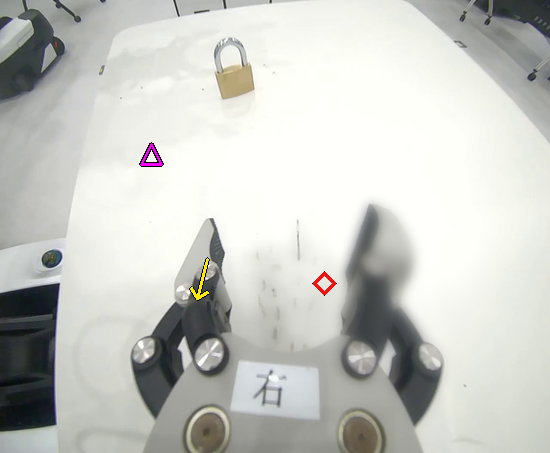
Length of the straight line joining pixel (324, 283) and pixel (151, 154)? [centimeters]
It comes to 23.2 cm.
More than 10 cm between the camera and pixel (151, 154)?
yes
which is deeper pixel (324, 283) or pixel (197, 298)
Pixel (324, 283) is farther.
